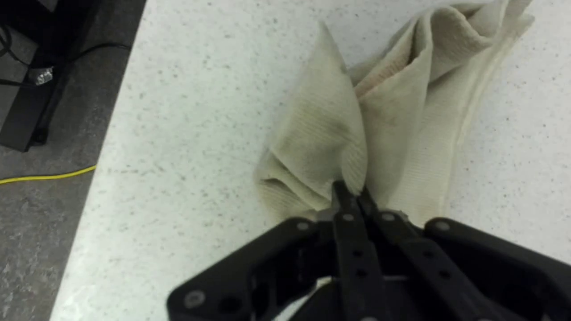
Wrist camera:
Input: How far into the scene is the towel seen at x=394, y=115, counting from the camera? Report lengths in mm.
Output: 163 millimetres
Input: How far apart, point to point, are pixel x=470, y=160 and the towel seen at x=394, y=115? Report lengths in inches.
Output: 4.0 inches
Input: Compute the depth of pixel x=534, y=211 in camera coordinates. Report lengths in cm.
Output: 25.0 centimetres
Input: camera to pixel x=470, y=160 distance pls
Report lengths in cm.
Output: 22.8 centimetres
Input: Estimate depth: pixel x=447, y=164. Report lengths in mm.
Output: 208 millimetres
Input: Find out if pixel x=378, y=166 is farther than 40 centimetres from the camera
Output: nope
